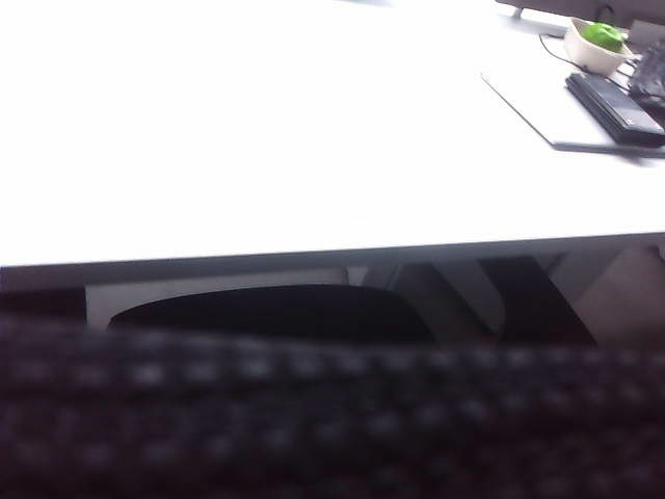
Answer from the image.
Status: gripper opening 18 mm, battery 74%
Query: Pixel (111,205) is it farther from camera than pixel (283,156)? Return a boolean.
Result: false
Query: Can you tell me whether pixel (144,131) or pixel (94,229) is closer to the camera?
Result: pixel (94,229)
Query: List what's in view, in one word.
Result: Desk, bowl, cable
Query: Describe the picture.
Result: A bright white tabletop has a few items at its far right, including a pale bowl holding something green, with dark textured material blurred in the foreground.
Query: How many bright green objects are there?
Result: Just one
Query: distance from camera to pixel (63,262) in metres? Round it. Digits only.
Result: 0.30
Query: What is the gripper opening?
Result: 18 mm
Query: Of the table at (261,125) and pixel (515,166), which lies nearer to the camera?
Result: table at (261,125)
